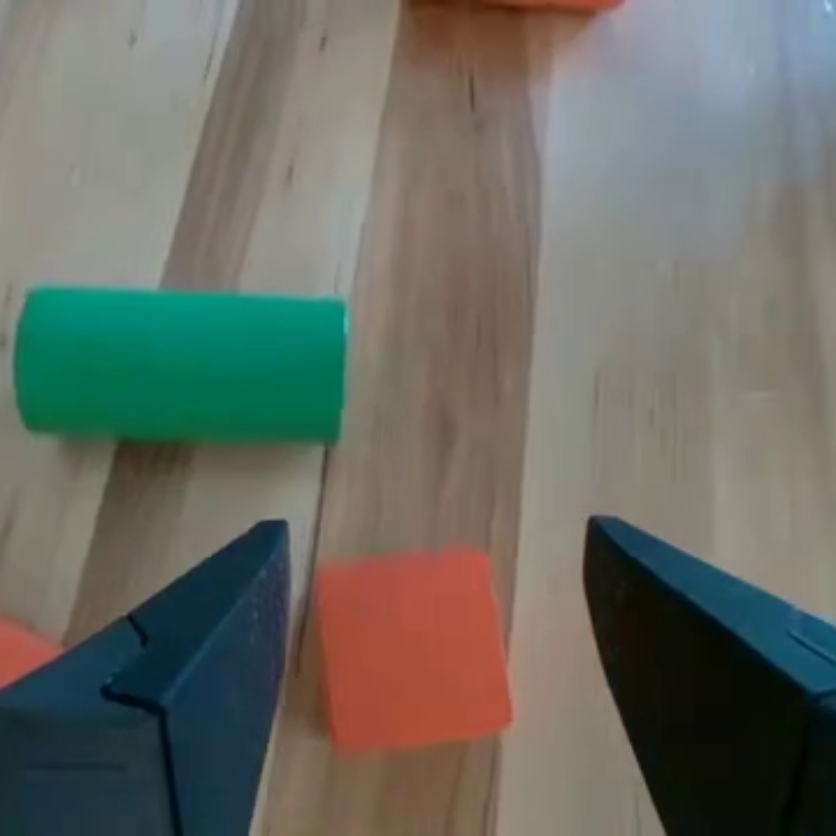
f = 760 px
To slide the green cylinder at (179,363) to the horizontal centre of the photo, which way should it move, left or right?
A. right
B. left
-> A
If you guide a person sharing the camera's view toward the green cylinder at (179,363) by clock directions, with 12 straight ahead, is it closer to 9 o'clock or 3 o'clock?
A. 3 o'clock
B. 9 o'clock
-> B
